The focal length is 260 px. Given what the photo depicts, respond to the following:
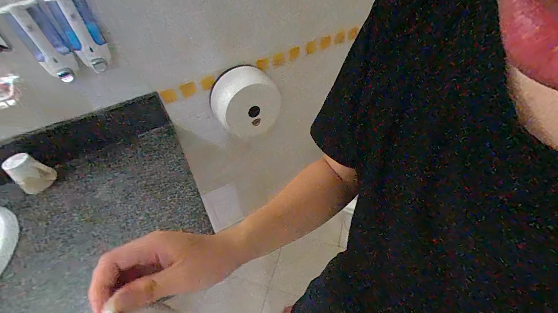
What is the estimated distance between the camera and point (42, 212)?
0.712 metres

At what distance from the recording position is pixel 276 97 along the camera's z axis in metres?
1.008

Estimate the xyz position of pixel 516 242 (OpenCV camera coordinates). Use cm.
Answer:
(25.7, 9.3, 28.6)

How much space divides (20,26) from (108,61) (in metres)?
0.174

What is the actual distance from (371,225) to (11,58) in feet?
2.832

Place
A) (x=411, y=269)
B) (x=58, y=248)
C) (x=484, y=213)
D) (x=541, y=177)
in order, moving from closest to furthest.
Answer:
(x=541, y=177) → (x=484, y=213) → (x=411, y=269) → (x=58, y=248)

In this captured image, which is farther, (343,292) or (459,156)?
(343,292)

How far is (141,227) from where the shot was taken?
0.671 metres

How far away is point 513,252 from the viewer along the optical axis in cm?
28.5

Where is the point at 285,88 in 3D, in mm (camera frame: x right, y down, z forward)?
(26, -258, 1010)

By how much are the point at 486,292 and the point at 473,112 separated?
0.661ft

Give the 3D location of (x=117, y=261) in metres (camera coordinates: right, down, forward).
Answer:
(-0.140, 0.091, 0.228)

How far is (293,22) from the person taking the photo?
0.859 m

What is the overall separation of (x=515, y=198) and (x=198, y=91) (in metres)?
0.891

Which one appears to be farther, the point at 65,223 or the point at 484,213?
the point at 65,223

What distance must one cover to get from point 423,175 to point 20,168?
97.7 centimetres

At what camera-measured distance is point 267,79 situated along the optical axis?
92.5 centimetres

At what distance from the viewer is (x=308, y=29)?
925 mm

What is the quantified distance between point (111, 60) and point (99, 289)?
0.696 m

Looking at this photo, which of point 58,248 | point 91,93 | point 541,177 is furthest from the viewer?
point 91,93

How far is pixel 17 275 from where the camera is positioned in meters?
0.602

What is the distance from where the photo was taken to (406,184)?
357mm

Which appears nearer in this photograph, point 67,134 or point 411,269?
point 411,269
